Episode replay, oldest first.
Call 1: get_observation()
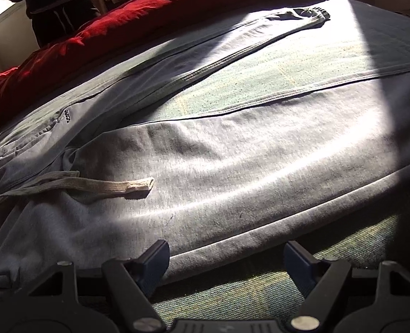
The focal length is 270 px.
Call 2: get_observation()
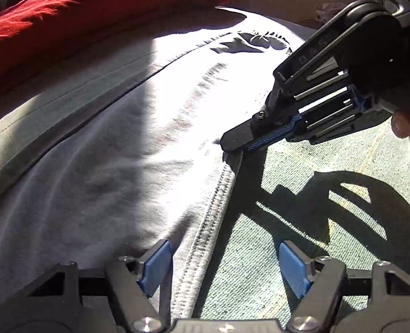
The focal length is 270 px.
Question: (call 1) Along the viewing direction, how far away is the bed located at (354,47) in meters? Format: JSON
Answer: {"answer_m": 0.406}

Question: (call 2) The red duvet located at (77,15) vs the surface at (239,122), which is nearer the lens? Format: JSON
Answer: {"answer": "surface at (239,122)"}

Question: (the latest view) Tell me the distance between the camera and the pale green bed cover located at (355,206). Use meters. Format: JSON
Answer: {"answer_m": 0.177}

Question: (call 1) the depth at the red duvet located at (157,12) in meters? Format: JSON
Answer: {"answer_m": 0.737}

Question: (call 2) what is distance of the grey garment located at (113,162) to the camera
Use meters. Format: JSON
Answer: {"answer_m": 0.216}

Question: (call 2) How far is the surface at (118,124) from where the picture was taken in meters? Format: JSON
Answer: {"answer_m": 0.258}

